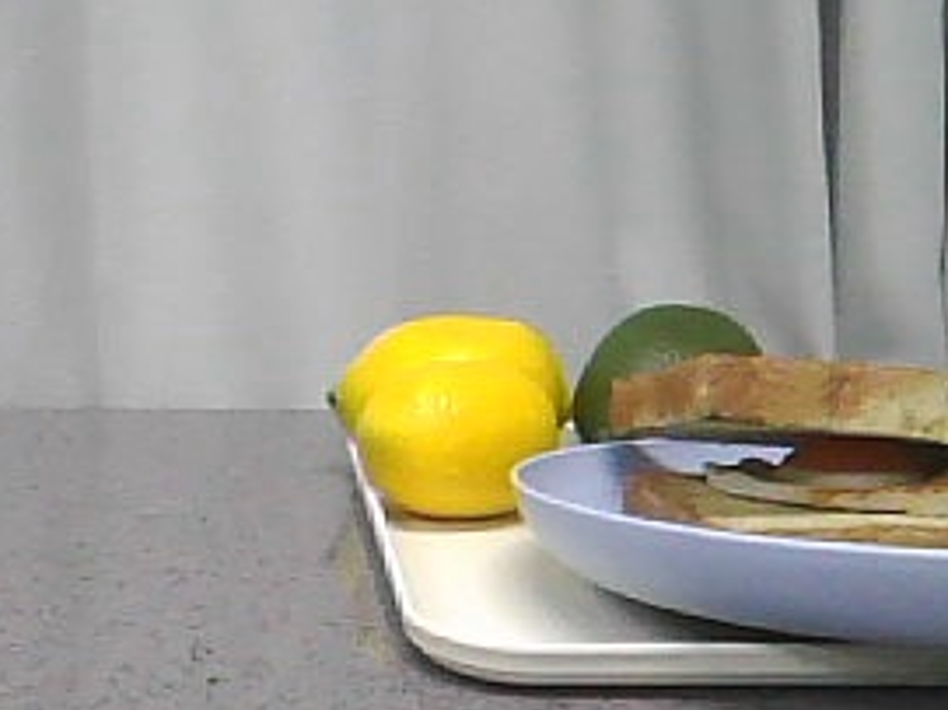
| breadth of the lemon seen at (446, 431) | 2.8 inches. |
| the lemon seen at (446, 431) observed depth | 22.8 inches. |
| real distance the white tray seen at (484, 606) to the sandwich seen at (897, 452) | 5.0 inches. |
